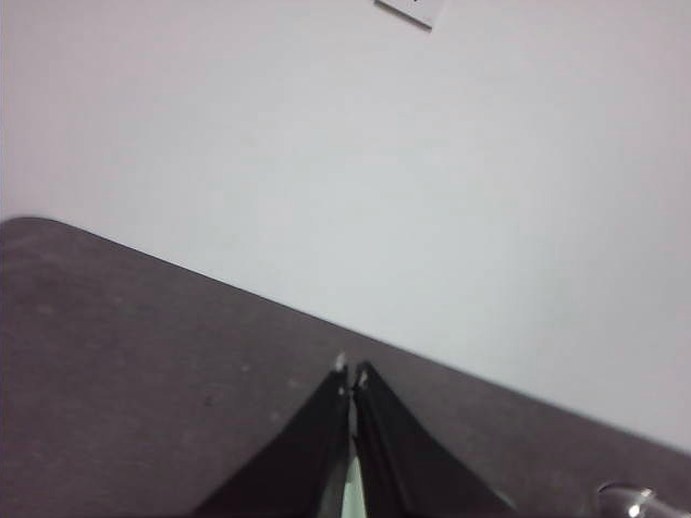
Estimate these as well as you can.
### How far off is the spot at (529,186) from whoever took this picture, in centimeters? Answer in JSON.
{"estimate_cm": 76}

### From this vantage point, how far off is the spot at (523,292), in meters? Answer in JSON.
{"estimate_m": 0.81}

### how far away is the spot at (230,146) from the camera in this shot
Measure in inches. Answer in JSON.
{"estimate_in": 29}

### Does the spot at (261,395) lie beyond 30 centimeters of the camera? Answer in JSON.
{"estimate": true}

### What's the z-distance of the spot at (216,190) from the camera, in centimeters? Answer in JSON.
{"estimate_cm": 76}

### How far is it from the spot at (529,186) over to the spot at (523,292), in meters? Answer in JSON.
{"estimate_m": 0.18}

